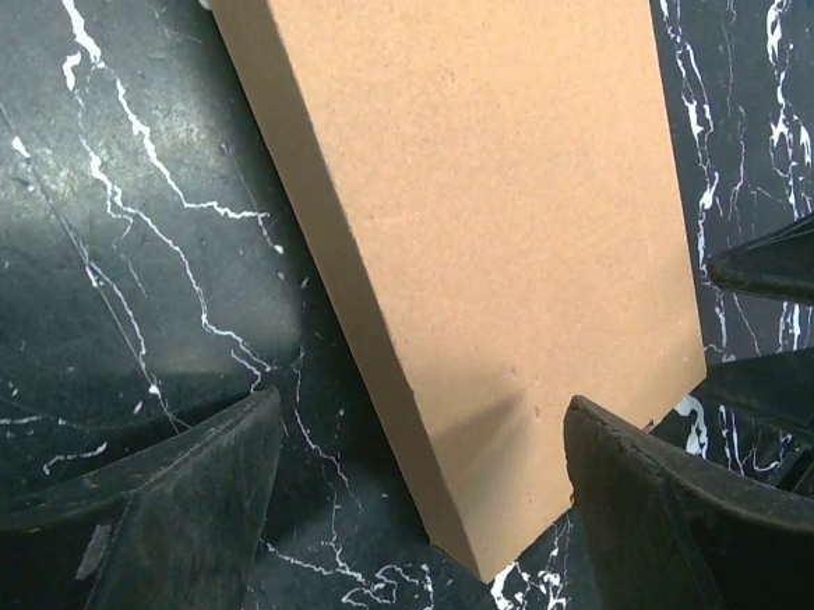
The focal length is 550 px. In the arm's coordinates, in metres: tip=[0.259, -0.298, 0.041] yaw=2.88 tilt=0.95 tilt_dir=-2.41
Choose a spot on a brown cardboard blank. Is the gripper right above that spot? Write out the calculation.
Brown cardboard blank: at (471, 150)
Where the gripper would land: (418, 408)
Offset right in the image ~ 0.010 m
Offset up in the image ~ 0.068 m
Image right, in the arm's axes = (cos(yaw), sin(yaw)) = (cos(2.88), sin(2.88)) = (-0.966, 0.259)
Image up, in the arm's axes = (-sin(yaw), cos(yaw)) = (-0.259, -0.966)
Move = offset right * image right + offset up * image up = 0.010 * (-0.966, 0.259) + 0.068 * (-0.259, -0.966) = (-0.027, -0.063) m
Target = tip + move = (0.259, -0.298) + (-0.027, -0.063) = (0.232, -0.361) m
Distance to move = sqrt((-0.027)**2 + (-0.063)**2) = 0.069 m
Lined up (within 0.02 m)? 0.069 >= 0.02, so no
